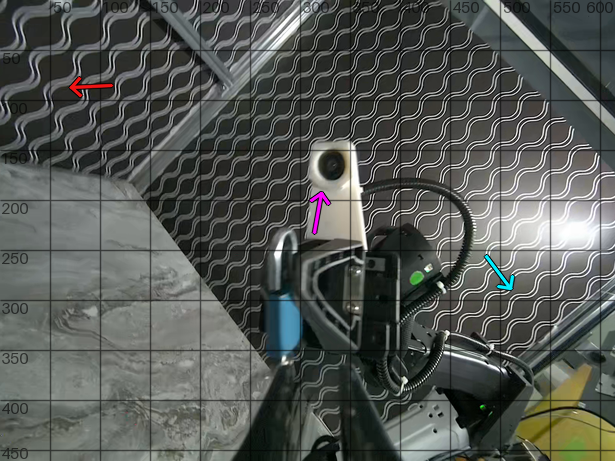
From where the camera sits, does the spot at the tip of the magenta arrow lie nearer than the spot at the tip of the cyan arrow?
yes

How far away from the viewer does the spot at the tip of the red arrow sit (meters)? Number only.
0.495

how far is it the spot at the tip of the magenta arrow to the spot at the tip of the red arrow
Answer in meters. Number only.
0.592

